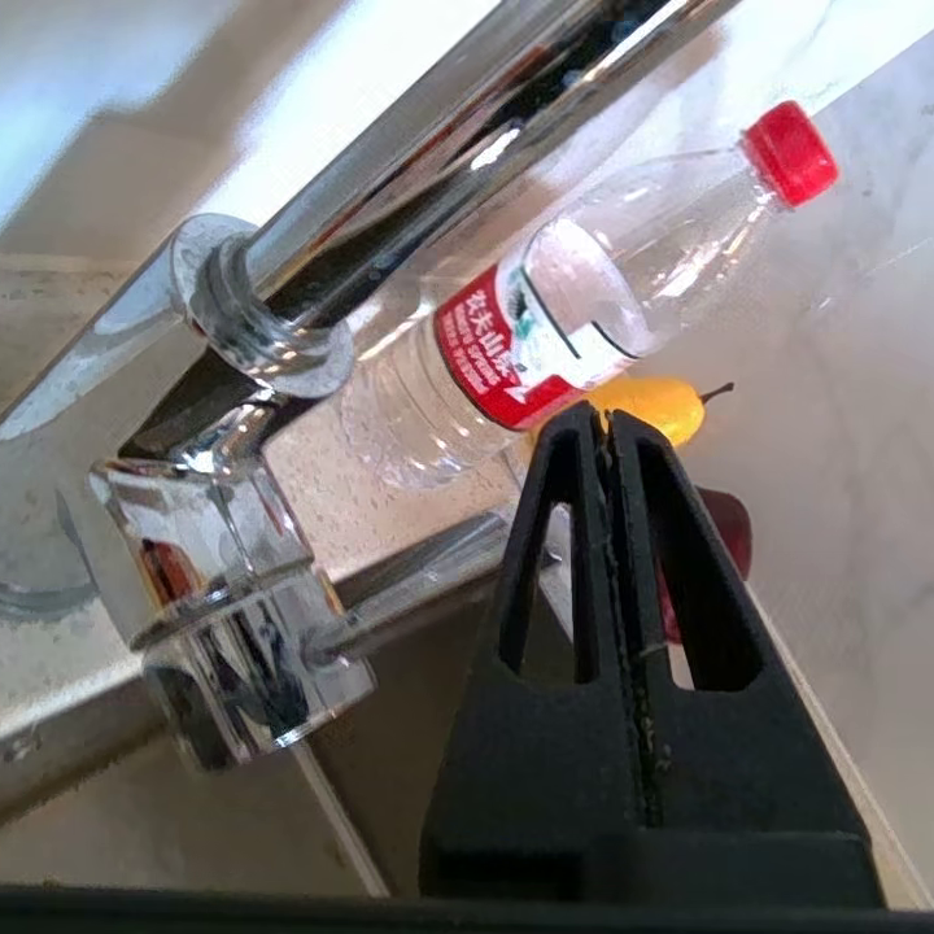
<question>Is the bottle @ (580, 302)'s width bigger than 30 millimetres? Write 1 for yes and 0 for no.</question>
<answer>1</answer>
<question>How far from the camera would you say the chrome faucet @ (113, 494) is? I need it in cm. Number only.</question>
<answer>17.2</answer>
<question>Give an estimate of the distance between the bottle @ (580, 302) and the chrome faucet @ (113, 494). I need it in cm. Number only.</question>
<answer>16.9</answer>
